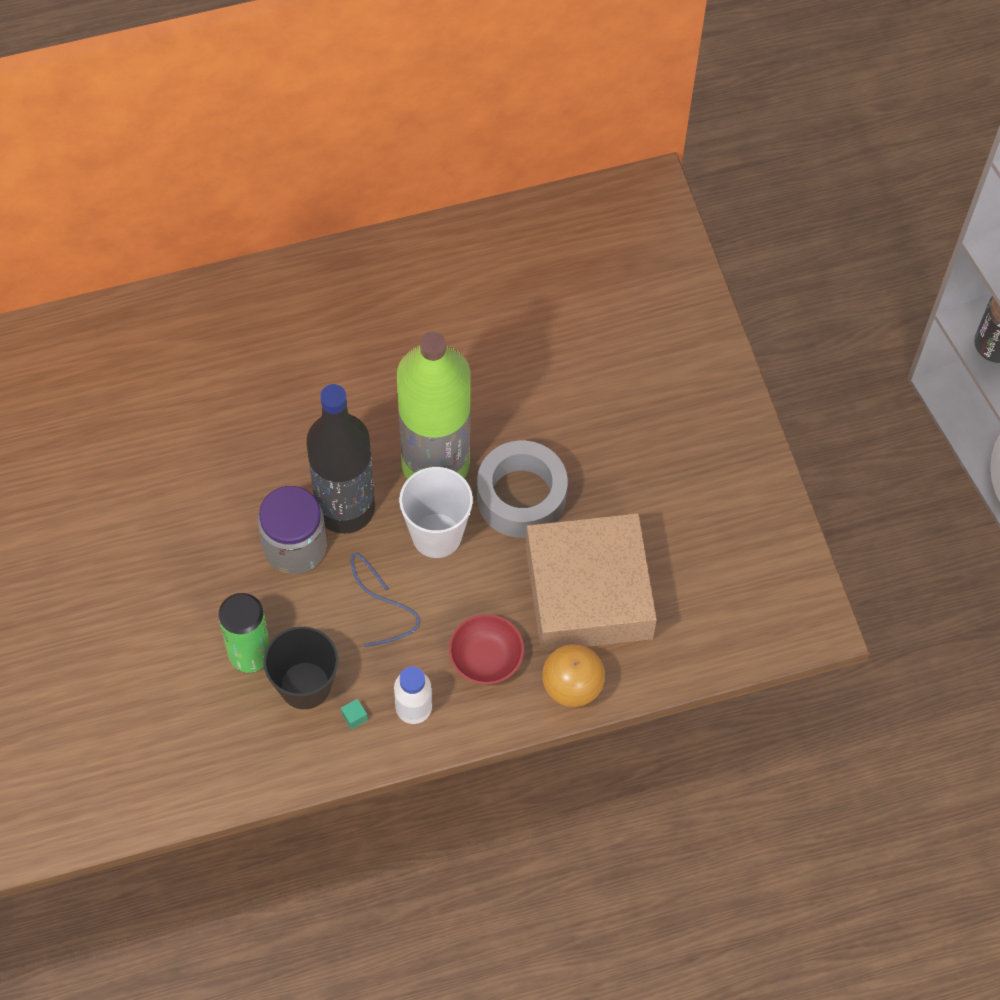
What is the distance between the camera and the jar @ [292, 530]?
9.2 feet
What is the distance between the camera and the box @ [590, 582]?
9.3 feet
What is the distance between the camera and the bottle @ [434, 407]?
9.0 feet
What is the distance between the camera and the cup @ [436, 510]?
9.6 feet
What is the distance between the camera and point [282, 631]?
9.1 feet
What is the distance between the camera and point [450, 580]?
9.5 feet
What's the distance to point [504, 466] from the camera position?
9.6 feet
